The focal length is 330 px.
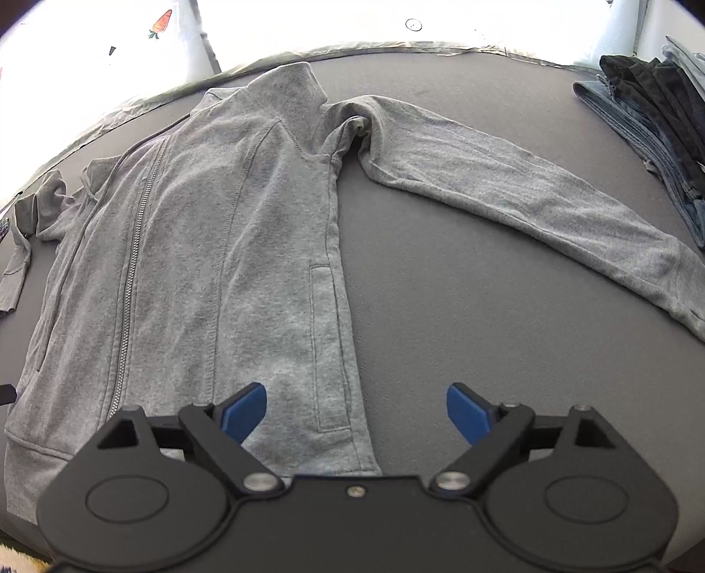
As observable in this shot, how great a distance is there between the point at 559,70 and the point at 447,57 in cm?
23.5

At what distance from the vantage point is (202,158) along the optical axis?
0.265 m

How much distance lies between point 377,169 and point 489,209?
0.342 feet

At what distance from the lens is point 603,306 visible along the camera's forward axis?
0.662 ft

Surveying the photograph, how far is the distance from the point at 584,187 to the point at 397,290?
0.230m

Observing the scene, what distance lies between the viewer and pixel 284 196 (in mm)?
254

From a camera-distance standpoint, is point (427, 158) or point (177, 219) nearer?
point (177, 219)

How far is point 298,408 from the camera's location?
18.8cm

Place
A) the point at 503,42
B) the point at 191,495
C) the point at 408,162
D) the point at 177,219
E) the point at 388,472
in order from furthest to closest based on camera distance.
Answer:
1. the point at 503,42
2. the point at 408,162
3. the point at 177,219
4. the point at 388,472
5. the point at 191,495

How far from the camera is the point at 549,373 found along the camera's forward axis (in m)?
0.185

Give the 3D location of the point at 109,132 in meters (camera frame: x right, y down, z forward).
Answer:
(-0.526, -0.364, 0.464)

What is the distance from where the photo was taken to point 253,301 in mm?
227

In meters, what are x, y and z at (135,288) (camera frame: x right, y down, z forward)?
(-0.193, -0.015, 0.235)

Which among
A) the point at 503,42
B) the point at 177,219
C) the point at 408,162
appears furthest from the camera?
the point at 503,42

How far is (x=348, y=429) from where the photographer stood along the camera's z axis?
17.9 centimetres

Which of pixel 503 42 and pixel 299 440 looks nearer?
pixel 299 440

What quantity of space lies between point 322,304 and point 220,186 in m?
0.144

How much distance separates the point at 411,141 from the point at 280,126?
13.0cm

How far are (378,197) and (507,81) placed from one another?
13.74 inches

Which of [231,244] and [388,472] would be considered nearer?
[388,472]

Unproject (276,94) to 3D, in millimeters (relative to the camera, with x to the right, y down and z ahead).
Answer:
(-88, -222, 286)

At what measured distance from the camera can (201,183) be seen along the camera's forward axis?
24.8cm

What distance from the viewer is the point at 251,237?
244mm
